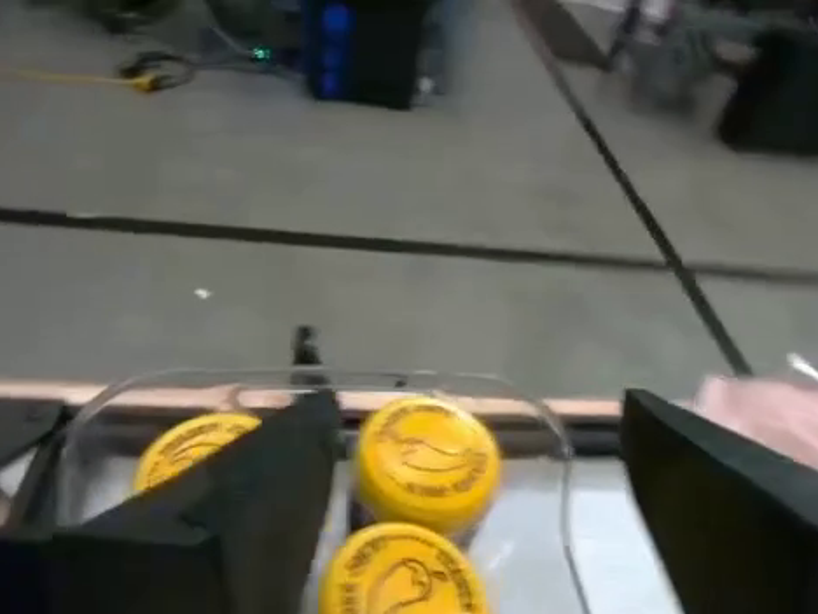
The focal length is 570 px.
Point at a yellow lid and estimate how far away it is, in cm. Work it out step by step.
Location: (401, 585)
Edge pixels: (325, 576), (478, 576)
Size in pixels = 478 - 325 = 153 px
Actual size ≈ 4.6 cm
Distance = focal length * actual size / size in pixels = 570 * 4.6 / 153 = 17.1 cm
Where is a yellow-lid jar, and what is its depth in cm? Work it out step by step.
Location: (427, 453)
Edge pixels: (355, 456), (499, 477)
Size in pixels = sqrt((499 - 355)^2 + (477 - 456)^2) = 146 px
Actual size ≈ 5.0 cm
Distance = focal length * actual size / size in pixels = 570 * 5.0 / 146 = 19.5 cm
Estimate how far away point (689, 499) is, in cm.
8.2
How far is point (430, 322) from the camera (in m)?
1.669
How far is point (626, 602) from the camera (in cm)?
28.5
